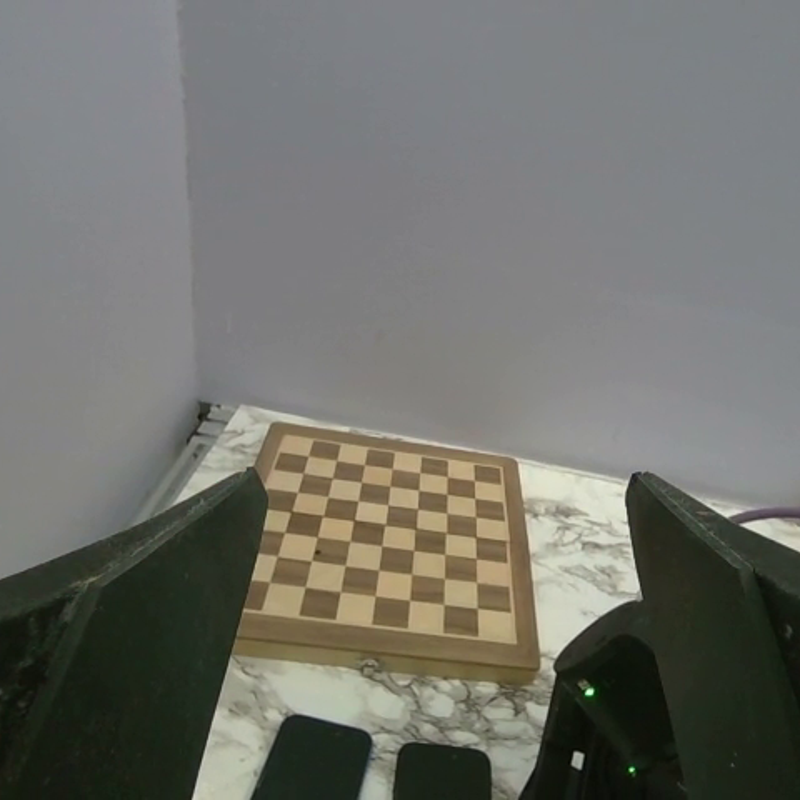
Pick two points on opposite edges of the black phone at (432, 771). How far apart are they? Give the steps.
True size: about 7.1 cm
Endpoints: (395, 771), (490, 771)
Apparent size = 490 - 395 = 95 px
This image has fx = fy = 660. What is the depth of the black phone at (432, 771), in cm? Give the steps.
Depth = focal length * true size / apparent size = 660 * 7.1 / 95 = 49.3 cm
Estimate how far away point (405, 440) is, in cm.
81.7
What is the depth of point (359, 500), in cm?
67.1
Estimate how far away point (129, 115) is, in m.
0.53
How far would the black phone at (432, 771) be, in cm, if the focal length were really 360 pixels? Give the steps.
Depth = focal length * true size / apparent size = 360 * 7.1 / 95 = 26.9 cm
